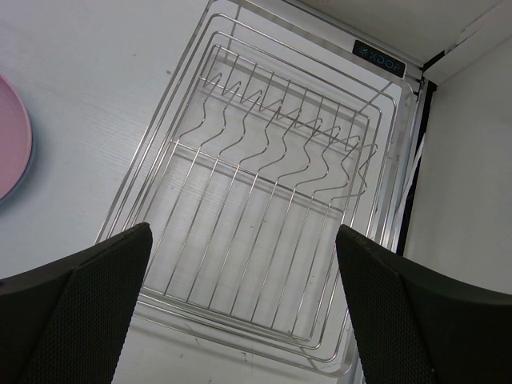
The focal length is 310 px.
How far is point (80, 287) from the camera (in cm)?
8.9
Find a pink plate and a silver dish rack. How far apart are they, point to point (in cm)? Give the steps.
Pink plate: at (14, 123), depth ≈ 40.7 cm
Silver dish rack: at (276, 140), depth ≈ 49.2 cm
Offset across the image ≈ 34.9 cm
Depth offset = 49.2 - 40.7 = 8.5 cm
Straight-line distance = sqrt(offset across the image^2 + depth offset^2) = sqrt(34.9^2 + 8.5^2) = 35.9 cm
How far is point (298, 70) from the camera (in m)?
0.522
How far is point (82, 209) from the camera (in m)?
0.413
